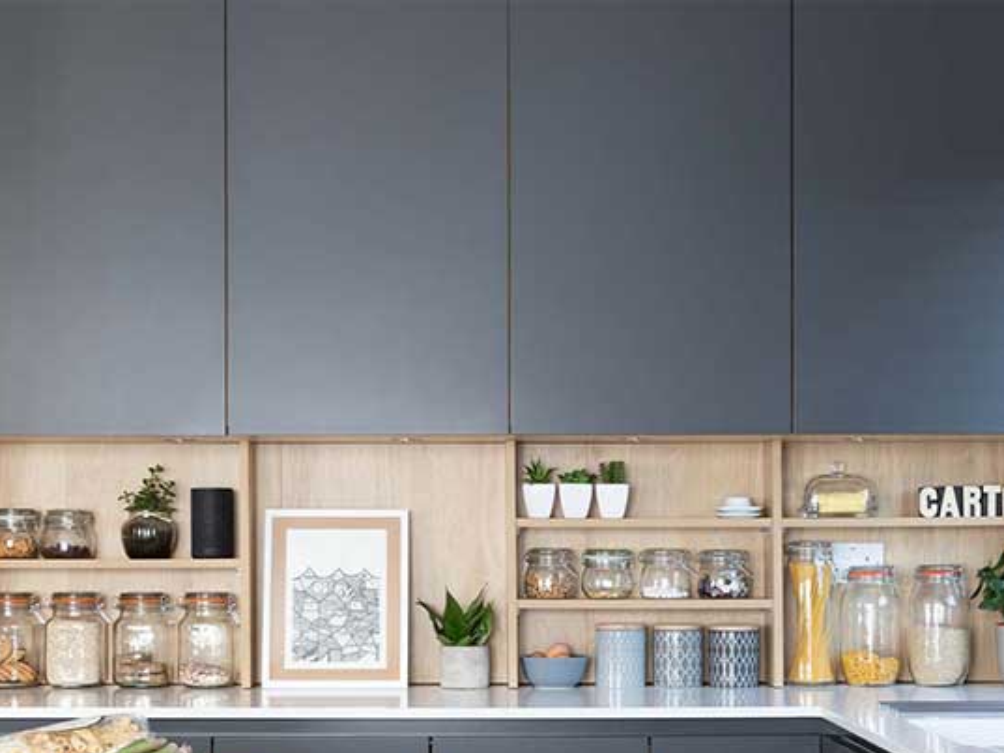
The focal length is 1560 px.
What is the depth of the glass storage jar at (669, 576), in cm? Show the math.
Opposite edges: (638, 573), (694, 573)
Real span ~ 14.9 cm
Span in pixels = 694 - 638 = 56 px
Distance = focal length * real span / span in pixels = 1560 * 14.9 / 56 = 415.1 cm
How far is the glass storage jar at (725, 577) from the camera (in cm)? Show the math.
Opposite edges: (698, 573), (752, 573)
Real span ~ 14.3 cm
Span in pixels = 752 - 698 = 54 px
Distance = focal length * real span / span in pixels = 1560 * 14.3 / 54 = 413.1 cm
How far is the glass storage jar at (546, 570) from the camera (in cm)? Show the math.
Opposite edges: (521, 573), (578, 573)
Real span ~ 14.8 cm
Span in pixels = 578 - 521 = 57 px
Distance = focal length * real span / span in pixels = 1560 * 14.8 / 57 = 405.1 cm
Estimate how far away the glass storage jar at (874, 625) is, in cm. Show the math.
Opposite edges: (870, 566), (870, 686)
Real span ~ 31.4 cm
Span in pixels = 686 - 566 = 120 px
Distance = focal length * real span / span in pixels = 1560 * 31.4 / 120 = 408.2 cm
